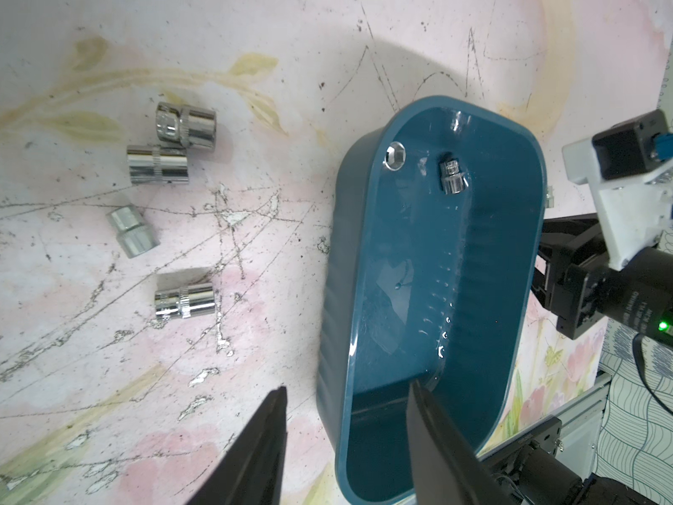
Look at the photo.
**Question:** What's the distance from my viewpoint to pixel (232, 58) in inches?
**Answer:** That's 6.3 in.

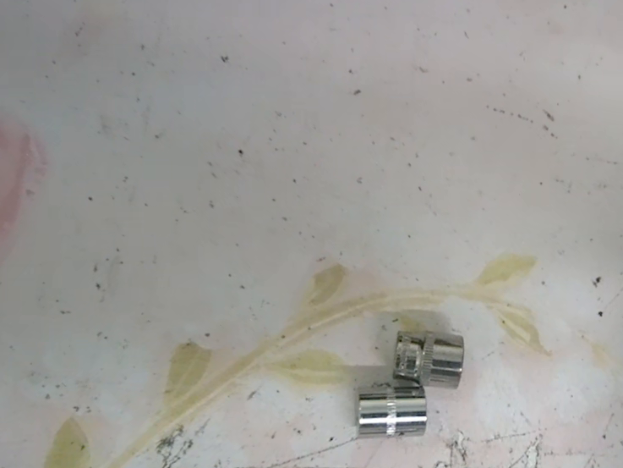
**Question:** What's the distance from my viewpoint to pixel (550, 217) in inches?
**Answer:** That's 9.4 in.

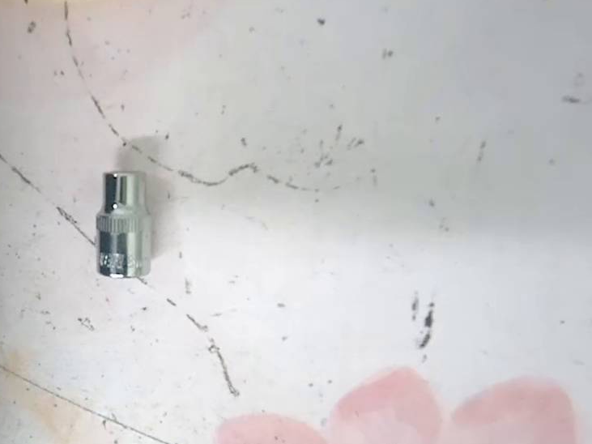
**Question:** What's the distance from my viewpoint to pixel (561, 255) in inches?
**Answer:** That's 7.1 in.

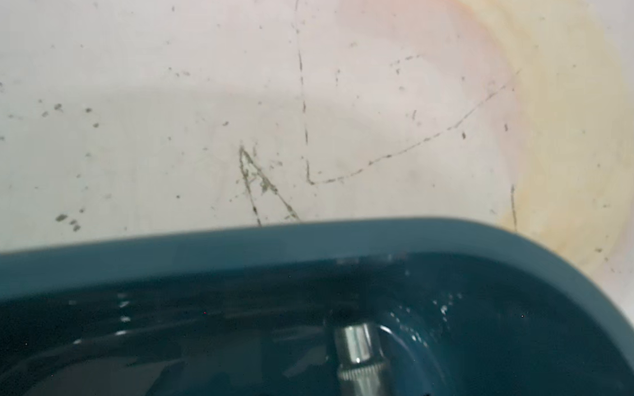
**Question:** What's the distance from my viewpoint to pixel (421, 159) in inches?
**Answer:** That's 5.5 in.

